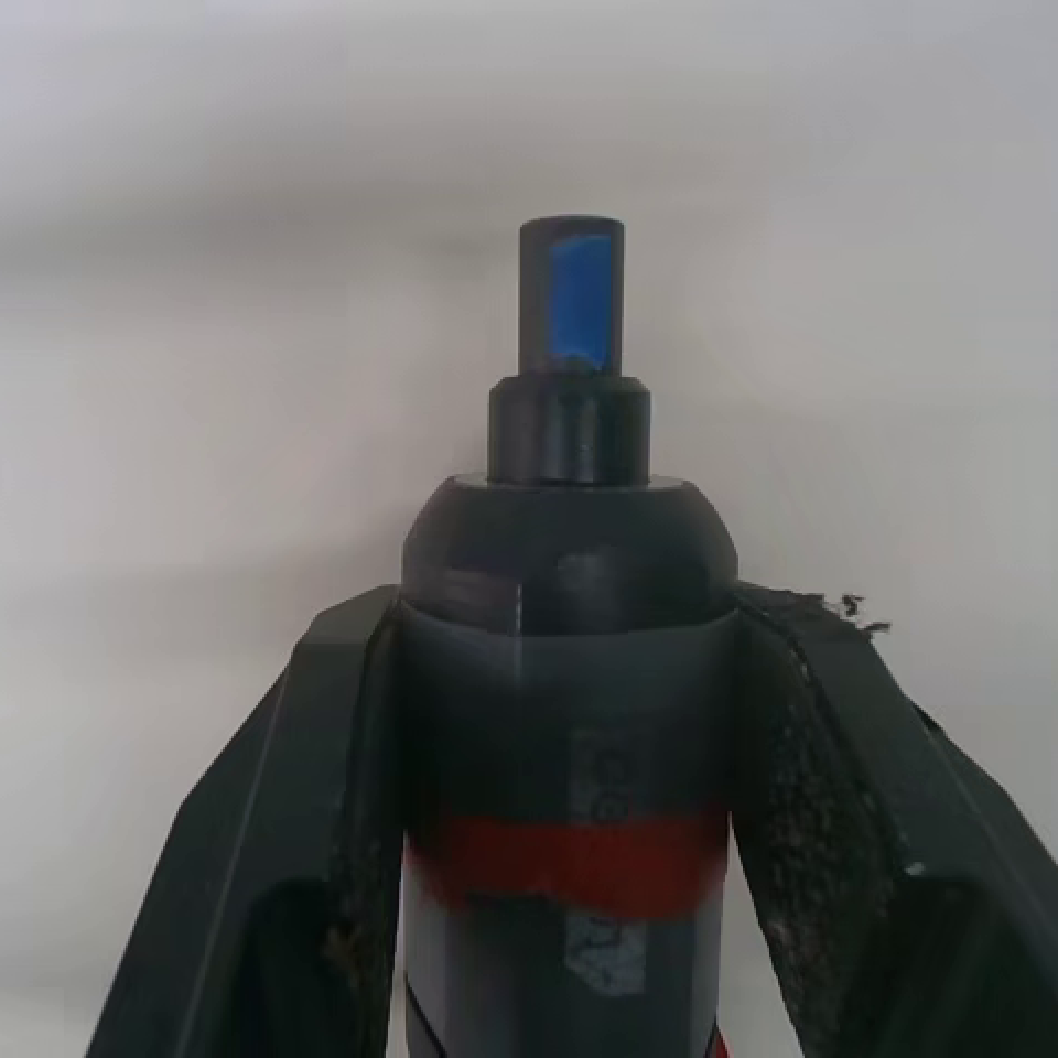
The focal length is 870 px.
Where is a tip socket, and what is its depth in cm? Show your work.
Location: (569, 309)
Opposite edges: (570, 217), (570, 373)
Apparent size = 373 - 217 = 156 px
Actual size: about 1.4 cm
Distance = focal length * actual size / apparent size = 870 * 1.4 / 156 = 7.8 cm
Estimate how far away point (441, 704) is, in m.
0.08
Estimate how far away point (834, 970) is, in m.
0.07
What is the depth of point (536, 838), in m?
0.08
